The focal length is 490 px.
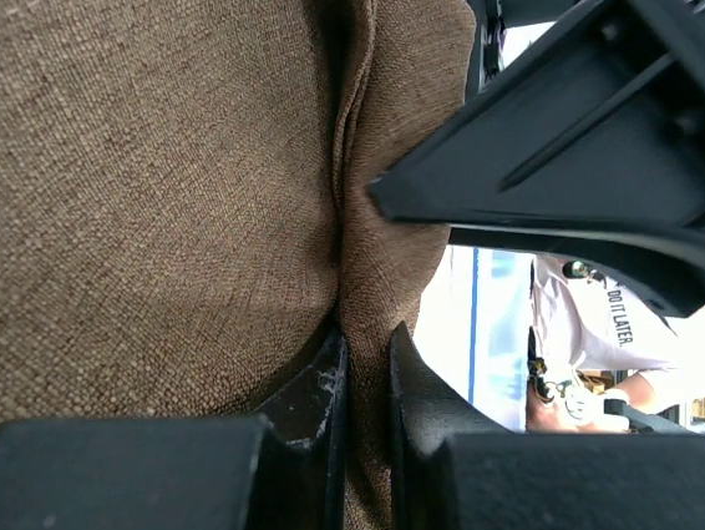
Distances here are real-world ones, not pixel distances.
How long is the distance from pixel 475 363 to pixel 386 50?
0.266m

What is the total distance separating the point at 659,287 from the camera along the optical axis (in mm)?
171

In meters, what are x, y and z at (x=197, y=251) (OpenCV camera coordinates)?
(-0.033, -0.003, 0.106)

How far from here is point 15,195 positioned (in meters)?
0.075

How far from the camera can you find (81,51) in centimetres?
8.4

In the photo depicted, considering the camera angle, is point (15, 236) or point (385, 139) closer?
point (15, 236)

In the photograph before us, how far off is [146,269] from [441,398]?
6.1 centimetres

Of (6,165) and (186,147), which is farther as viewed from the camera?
(186,147)

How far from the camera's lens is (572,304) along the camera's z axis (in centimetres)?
126.2

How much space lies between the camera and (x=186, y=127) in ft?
0.346

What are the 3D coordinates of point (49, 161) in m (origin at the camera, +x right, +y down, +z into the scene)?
(-0.049, -0.017, 0.080)

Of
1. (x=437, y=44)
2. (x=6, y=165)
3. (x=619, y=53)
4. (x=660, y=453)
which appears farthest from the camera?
(x=437, y=44)

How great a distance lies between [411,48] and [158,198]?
95mm

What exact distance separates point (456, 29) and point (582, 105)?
5.1cm

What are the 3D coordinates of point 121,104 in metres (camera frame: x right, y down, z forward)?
(-0.043, -0.030, 0.092)

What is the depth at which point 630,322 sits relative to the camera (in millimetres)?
1261

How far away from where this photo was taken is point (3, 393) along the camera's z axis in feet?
0.241

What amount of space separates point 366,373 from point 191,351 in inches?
1.89

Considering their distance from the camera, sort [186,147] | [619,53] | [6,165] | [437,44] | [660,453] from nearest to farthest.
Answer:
[660,453] < [6,165] < [186,147] < [619,53] < [437,44]

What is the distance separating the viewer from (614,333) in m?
1.258

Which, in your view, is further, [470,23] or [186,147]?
[470,23]

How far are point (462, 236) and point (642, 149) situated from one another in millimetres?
70

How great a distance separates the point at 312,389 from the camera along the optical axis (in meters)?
0.095
